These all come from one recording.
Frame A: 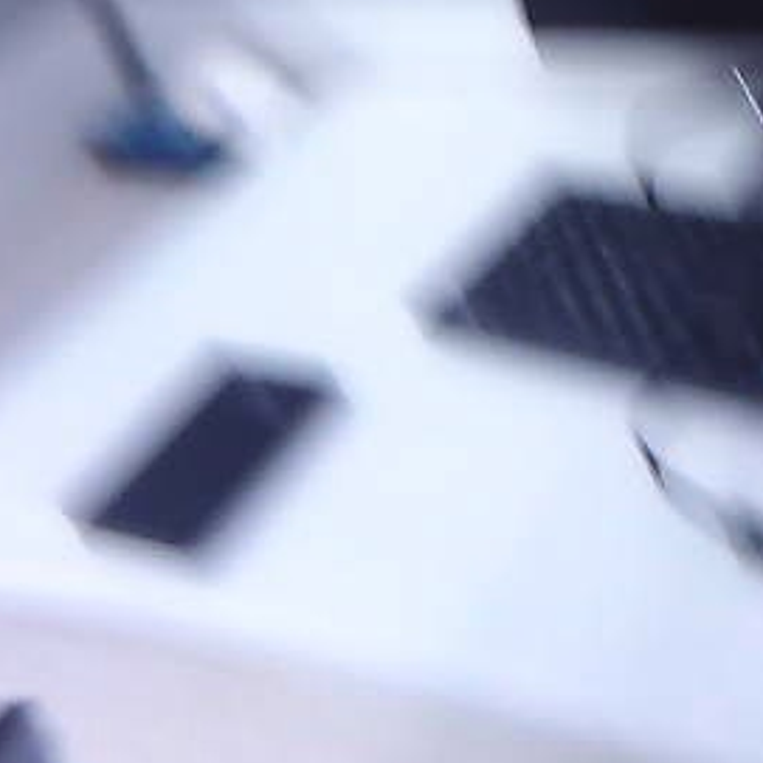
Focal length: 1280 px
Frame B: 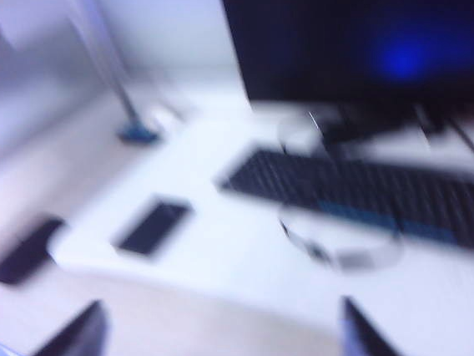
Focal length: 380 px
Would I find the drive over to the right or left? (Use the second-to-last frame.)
left
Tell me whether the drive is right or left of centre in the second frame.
left
